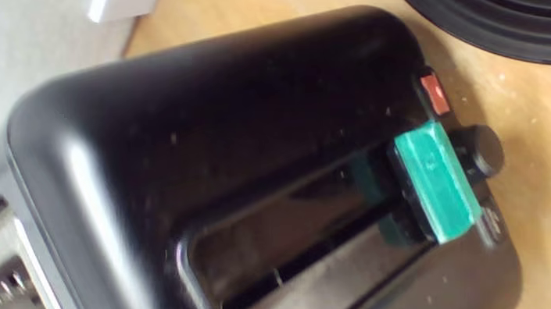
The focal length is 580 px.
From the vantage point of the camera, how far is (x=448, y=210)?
1.034ft

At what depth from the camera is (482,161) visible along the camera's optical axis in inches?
13.82

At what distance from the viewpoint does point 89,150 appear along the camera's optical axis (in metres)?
0.246

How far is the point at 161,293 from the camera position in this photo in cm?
23.8

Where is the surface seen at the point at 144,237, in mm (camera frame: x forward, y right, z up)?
(241, -53, -34)

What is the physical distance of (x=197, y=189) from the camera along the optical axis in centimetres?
25.6

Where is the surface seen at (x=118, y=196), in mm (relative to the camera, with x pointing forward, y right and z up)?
(243, -63, -17)

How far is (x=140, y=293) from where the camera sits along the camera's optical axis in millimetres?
238

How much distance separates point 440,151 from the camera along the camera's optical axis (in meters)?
0.313

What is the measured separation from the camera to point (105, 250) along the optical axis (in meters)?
0.242

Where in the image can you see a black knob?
(481, 150)

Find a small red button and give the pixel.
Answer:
[433,93]
